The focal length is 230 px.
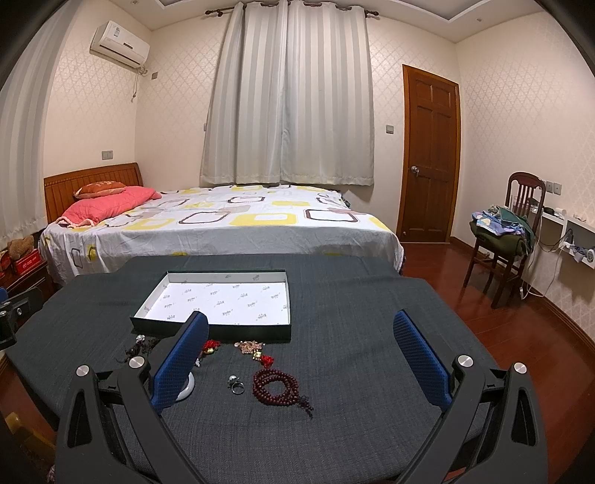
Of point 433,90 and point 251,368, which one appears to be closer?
point 251,368

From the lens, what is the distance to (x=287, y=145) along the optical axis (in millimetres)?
1974

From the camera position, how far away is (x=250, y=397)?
270mm

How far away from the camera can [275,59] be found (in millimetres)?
1604

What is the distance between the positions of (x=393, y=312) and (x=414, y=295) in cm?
10.4

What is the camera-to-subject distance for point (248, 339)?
14.94 inches

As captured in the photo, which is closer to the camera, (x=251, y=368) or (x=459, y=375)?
(x=459, y=375)

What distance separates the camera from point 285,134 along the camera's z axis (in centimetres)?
193.5

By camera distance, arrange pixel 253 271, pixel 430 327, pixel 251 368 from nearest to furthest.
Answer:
pixel 251 368 → pixel 430 327 → pixel 253 271

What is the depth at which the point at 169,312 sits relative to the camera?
1.410ft

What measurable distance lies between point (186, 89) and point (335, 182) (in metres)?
1.876

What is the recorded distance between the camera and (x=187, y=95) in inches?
68.94

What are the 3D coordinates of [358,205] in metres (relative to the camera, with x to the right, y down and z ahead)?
(0.592, -0.451, 2.258)

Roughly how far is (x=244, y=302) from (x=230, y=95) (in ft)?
6.913

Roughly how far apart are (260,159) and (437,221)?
2.110m

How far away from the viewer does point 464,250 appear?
224.6 centimetres

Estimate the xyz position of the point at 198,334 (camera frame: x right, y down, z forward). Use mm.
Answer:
(-50, 41, 98)
